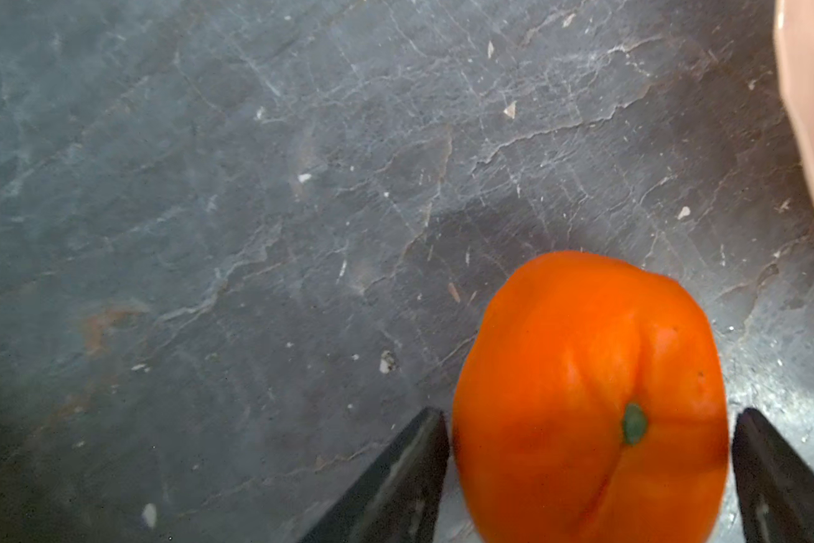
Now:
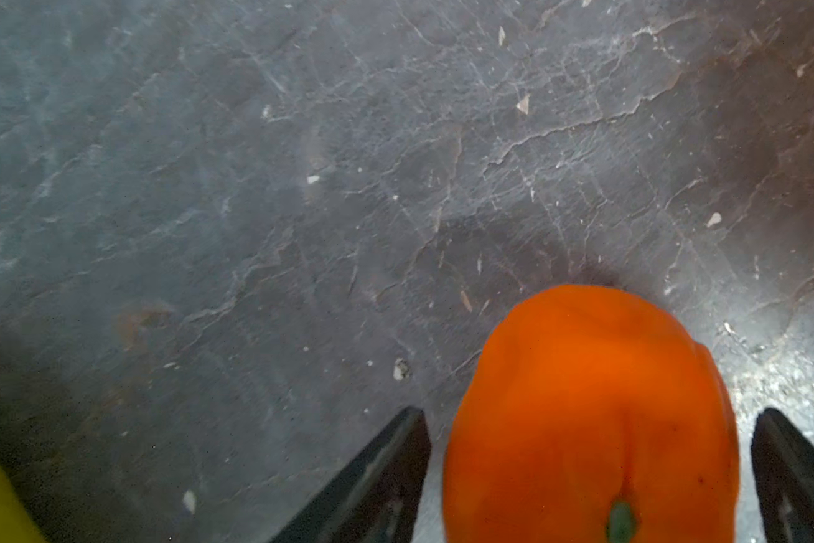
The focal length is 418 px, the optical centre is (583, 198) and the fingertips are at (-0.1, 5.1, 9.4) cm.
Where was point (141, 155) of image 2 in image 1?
[125, 154]
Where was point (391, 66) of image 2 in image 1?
[386, 74]
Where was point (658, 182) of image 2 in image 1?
[633, 179]
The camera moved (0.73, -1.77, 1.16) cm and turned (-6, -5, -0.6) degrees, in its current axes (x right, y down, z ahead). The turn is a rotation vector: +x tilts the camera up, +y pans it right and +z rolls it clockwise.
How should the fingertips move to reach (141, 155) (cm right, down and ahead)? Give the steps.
In image 1: (125, 154)
Lens distortion: small
Corrected for the turn = (125, 154) rotated by (6, 5, 0.6) degrees = (193, 110)
Parallax in x = 193 - 141 = 52 px
Pixels from centre = 193 - 583 = -390 px
Depth = (focal length · move right - pixels from centre · move ahead) / parallax = (418 · 0.73 - (-390) · 1.16) / 52 = (305.14 - (-452.4)) / 52 = 757.54 / 52 = 14.6 cm
Right of the camera = (x - centre x) · depth / focal length = (141 - 583) · 14.6 / 418 = -15.4 cm
Down from the camera = (y - centre y) · depth / focal length = (155 - 198) · 14.6 / 418 = -1.5 cm
From the fingertips = (right, down, depth) - fingertips = (-15.4, -1.5, 14.6) - (-0.1, 5.1, 9.4) = (-15.3, -6.6, 5.2) cm
Would closing now pinch that exact spot? no
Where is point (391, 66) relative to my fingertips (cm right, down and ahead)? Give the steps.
In image 1: (386, 74)
Lens distortion: small
Corrected for the turn = (386, 74) rotated by (6, 5, 0.6) degrees = (424, 28)
Parallax in y = 28 - 66 = -38 px
Pixels from centre = 28 - 198 = -170 px
Depth = (focal length · move down - pixels from centre · move ahead) / parallax = (418 · (-1.77) - (-170) · 1.16) / (-38) = (-739.86 - (-197.2)) / (-38) = -542.66 / (-38) = 14.3 cm
Right of the camera ≈ -6.6 cm
Down from the camera ≈ -4.2 cm
From the fingertips = (right, down, depth) - fingertips = (-6.6, -4.2, 14.3) - (-0.1, 5.1, 9.4) = (-6.5, -9.3, 4.9) cm
Would closing now pinch that exact spot? no
